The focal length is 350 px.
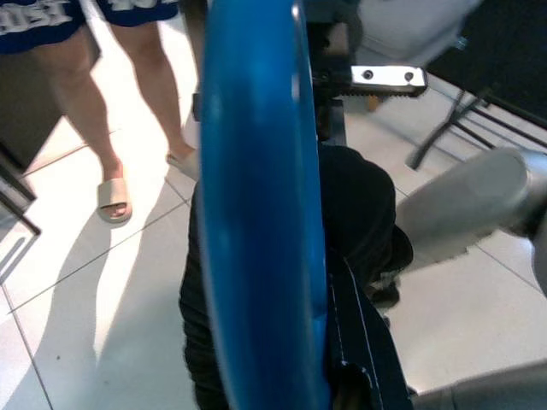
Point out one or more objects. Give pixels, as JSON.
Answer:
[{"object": "hanger", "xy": [256, 213]}]

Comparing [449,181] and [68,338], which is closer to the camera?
[449,181]

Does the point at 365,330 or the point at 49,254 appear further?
the point at 49,254

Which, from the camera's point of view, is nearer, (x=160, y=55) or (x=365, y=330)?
(x=365, y=330)

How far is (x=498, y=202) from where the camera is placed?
0.317m

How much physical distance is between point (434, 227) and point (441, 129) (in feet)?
3.212

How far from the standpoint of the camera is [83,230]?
103.3 cm

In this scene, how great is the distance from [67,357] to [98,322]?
9.7cm

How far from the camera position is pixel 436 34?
1.039 metres

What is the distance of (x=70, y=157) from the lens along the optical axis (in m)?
1.210

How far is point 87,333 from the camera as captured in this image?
0.862 m

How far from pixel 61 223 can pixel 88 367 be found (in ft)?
1.483

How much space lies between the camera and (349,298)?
0.262 ft

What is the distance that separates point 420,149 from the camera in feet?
3.956

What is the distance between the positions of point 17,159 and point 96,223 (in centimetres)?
32.2

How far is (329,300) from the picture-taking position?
76mm

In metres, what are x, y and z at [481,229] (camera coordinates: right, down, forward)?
(0.204, 0.025, 0.344)

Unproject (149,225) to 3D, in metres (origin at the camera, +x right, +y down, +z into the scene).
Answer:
(-0.379, 0.062, 1.037)
